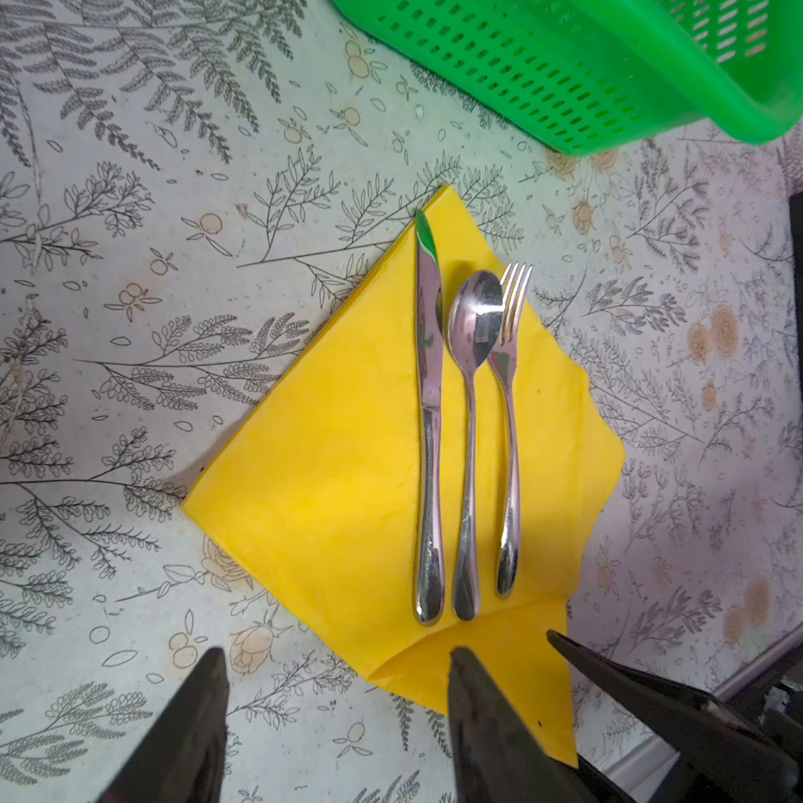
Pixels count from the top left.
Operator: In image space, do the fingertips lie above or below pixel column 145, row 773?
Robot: above
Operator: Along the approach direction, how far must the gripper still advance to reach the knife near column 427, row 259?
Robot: around 17.7 centimetres
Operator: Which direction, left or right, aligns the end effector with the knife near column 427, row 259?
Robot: right
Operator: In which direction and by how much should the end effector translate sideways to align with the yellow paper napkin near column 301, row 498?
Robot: 1.5 centimetres left
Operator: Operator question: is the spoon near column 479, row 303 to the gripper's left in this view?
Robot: no
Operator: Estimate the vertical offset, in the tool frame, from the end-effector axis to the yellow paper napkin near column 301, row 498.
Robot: 3.5 centimetres down
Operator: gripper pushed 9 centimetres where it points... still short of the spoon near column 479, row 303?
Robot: yes
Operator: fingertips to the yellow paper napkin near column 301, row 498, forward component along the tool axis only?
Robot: around 10.0 centimetres
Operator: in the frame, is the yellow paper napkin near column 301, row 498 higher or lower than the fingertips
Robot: higher
